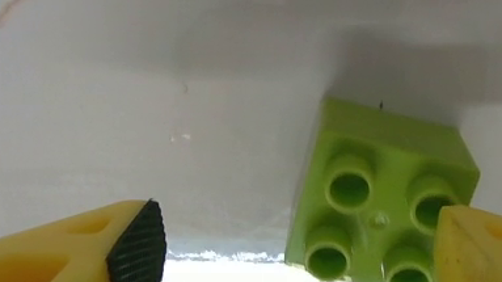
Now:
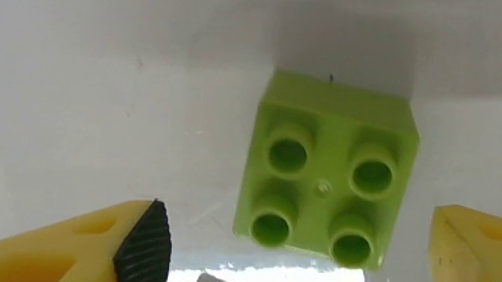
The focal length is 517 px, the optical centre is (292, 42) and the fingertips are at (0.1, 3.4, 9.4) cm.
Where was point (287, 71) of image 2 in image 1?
[339, 98]
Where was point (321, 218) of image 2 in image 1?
[378, 250]
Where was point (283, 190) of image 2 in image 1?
[341, 223]
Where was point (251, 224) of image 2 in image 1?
[307, 257]
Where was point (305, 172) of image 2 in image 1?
[366, 206]
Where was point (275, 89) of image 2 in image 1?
[333, 119]
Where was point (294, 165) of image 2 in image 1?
[355, 199]
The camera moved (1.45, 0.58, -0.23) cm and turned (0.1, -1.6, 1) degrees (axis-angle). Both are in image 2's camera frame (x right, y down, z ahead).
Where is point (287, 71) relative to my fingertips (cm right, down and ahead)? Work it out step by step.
Match in image 1: (339, 98)
Lens distortion: small
Corrected for the turn = (339, 98) rotated by (-0.1, 1.6, -1) degrees = (355, 98)
Shift in x = 355 - 287 = 68 px
Pixels from centre = 355 - 292 = 63 px
Depth = (focal length * move right - pixels from centre * move ahead) / shift = (517 * 1.45 - 63 * (-0.23)) / 68 = (749.65 - (-14.49)) / 68 = 764.14 / 68 = 11.2 cm
Right of the camera = (x - centre x) * depth / focal length = (287 - 292) * 11.2 / 517 = -0.1 cm
Down from the camera = (y - centre y) * depth / focal length = (71 - 42) * 11.2 / 517 = 0.6 cm
Offset = (right, down, depth) - fingertips = (-0.1, 0.6, 11.2) - (0.1, 3.4, 9.4) = (-0.2, -2.8, 1.8) cm
Between the fingers? no
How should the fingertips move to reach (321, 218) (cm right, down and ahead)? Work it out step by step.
Match in image 1: (378, 250)
Lens distortion: small
Corrected for the turn = (378, 250) rotated by (-0.1, 1.6, -1) degrees = (397, 250)
Shift in x = 397 - 321 = 76 px
Pixels from centre = 397 - 292 = 105 px
Depth = (focal length * move right - pixels from centre * move ahead) / shift = (517 * 1.45 - 105 * (-0.23)) / 76 = (749.65 - (-24.15)) / 76 = 773.8 / 76 = 10.2 cm
Right of the camera = (x - centre x) * depth / focal length = (321 - 292) * 10.2 / 517 = 0.6 cm
Down from the camera = (y - centre y) * depth / focal length = (218 - 42) * 10.2 / 517 = 3.5 cm
Offset = (right, down, depth) - fingertips = (0.6, 3.5, 10.2) - (0.1, 3.4, 9.4) = (0.5, 0.1, 0.8) cm
Between the fingers? maybe
